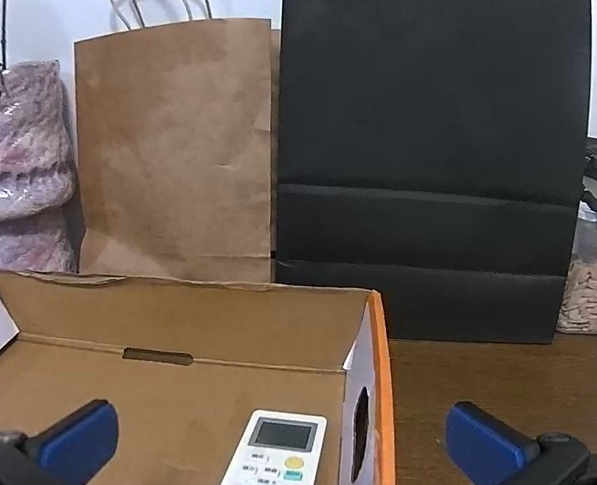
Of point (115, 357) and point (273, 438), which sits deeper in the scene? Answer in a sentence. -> Point (115, 357) lies farther out.
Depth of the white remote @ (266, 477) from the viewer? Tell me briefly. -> Estimated at 24.0 centimetres.
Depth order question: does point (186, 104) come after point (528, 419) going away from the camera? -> yes
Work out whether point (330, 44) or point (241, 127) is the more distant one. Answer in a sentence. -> That would be point (241, 127).
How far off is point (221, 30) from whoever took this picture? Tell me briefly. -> Close to 41.5 centimetres.
